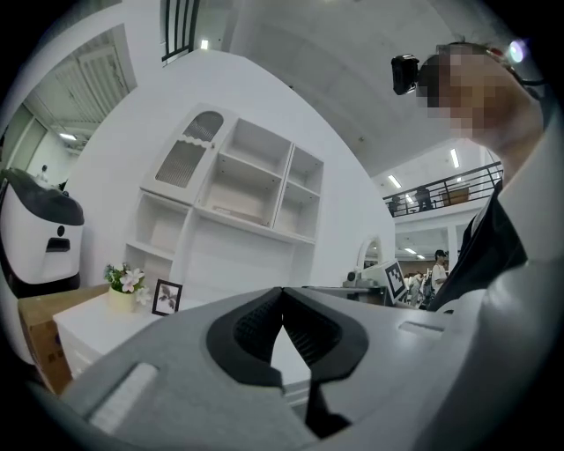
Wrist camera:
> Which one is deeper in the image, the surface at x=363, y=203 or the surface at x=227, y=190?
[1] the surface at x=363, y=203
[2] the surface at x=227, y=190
1
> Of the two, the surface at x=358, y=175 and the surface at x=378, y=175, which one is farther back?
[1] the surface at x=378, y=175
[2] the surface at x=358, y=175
1
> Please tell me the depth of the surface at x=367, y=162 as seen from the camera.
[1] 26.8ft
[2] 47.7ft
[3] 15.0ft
3
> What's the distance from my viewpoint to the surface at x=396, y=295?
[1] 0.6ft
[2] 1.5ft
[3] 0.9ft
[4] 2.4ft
1
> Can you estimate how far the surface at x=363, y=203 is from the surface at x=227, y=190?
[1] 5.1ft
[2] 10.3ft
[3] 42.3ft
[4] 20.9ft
1
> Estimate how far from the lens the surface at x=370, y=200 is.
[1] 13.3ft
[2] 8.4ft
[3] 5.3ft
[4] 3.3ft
3
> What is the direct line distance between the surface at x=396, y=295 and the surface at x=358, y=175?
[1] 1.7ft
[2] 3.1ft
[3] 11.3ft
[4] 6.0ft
4
